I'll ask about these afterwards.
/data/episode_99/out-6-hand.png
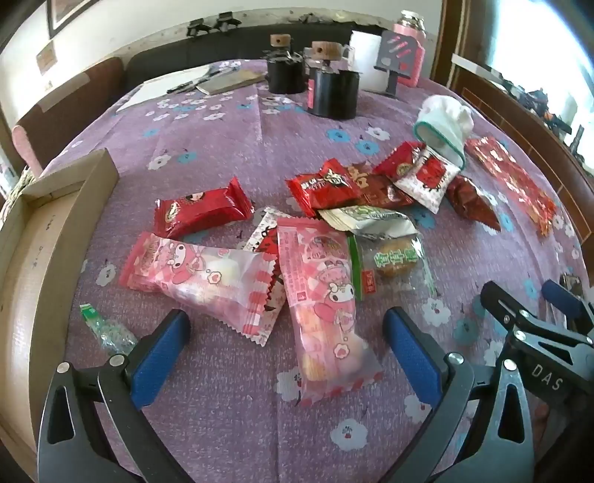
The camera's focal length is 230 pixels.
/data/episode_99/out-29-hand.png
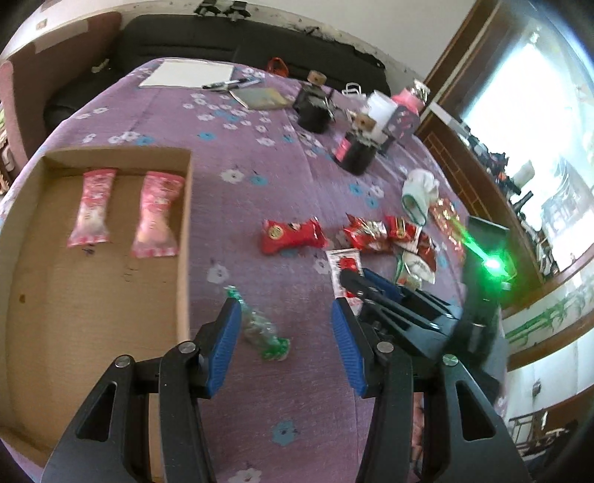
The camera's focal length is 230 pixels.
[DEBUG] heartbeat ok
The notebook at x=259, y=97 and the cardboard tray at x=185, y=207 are 329 millimetres apart.
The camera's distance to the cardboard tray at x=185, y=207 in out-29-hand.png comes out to 183 millimetres.
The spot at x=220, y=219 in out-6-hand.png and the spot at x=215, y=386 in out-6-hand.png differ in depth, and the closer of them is the spot at x=215, y=386 in out-6-hand.png.
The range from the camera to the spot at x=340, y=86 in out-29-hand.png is 1183 millimetres.
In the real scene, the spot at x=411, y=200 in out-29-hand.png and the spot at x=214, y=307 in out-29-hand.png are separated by 321 millimetres, point to point.
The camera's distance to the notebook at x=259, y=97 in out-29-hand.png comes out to 385 millimetres.
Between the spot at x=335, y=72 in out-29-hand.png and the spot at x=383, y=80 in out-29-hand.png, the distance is 372 millimetres.
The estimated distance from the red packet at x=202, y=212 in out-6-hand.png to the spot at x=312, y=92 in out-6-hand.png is 185 millimetres.
